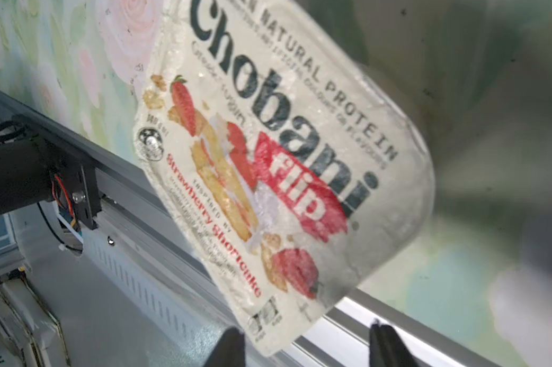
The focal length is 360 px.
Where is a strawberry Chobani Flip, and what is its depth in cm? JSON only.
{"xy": [285, 157], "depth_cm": 10.4}
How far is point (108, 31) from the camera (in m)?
0.246
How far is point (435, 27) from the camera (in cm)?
11.1
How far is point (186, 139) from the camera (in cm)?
13.8
